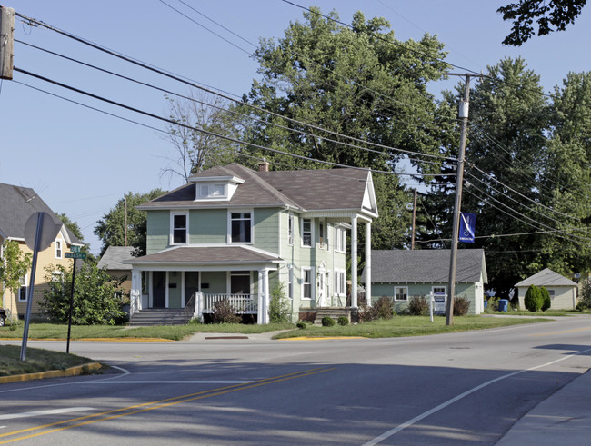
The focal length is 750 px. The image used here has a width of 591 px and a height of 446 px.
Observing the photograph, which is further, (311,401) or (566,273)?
(566,273)

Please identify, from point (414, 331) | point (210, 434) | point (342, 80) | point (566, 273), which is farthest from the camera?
point (566, 273)

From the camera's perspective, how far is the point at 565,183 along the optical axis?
6669 cm

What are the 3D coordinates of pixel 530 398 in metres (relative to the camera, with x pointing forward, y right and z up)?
(13.07, 4.11, -3.07)

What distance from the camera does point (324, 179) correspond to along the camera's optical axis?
4481cm

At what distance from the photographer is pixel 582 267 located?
70.2 m

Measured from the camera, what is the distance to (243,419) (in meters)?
9.96

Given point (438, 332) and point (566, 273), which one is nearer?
point (438, 332)

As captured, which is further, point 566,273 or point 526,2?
point 566,273

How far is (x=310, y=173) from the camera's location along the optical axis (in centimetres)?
4572

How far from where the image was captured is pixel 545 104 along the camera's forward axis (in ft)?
232

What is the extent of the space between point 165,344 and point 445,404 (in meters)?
16.8

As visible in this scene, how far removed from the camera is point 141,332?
104ft

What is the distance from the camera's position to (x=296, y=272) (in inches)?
1624

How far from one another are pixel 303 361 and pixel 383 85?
44497 mm

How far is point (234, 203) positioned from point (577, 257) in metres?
42.1

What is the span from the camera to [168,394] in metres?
12.4

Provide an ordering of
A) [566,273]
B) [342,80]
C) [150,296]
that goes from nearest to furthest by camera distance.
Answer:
1. [150,296]
2. [342,80]
3. [566,273]

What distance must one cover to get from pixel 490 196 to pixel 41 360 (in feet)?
192

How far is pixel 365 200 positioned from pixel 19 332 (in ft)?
65.3

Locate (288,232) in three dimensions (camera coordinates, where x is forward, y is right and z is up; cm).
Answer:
(4034, -37, -54)

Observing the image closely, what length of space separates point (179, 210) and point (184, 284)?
13.4 ft

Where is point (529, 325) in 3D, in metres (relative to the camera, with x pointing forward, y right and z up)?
(40.97, 12.82, -5.63)
